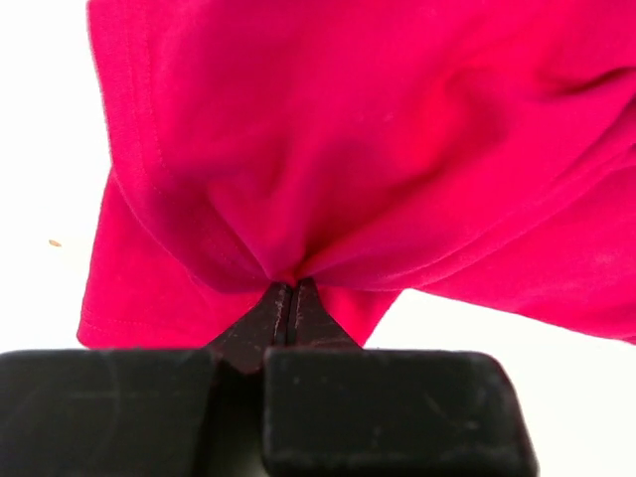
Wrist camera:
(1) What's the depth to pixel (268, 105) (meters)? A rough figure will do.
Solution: Approximately 0.12 meters.
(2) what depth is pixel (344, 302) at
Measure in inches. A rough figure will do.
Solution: 6 inches or so.
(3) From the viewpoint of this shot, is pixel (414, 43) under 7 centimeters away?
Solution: no
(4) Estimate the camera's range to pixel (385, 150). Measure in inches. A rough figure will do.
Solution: Around 5 inches.
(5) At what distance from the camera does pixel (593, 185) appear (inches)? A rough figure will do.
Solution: It's about 5 inches away.
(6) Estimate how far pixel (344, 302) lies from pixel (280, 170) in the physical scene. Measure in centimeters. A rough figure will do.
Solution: ~6 centimeters
